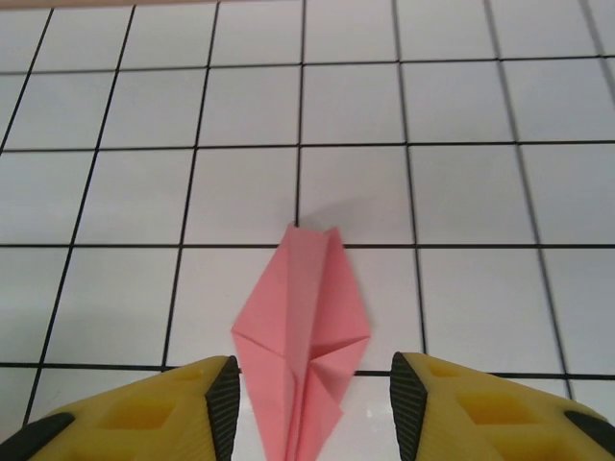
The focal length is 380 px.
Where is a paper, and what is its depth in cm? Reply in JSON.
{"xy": [302, 327], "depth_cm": 29.5}
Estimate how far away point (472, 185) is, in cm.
33.1
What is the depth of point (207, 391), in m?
0.075
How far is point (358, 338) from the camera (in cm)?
29.0
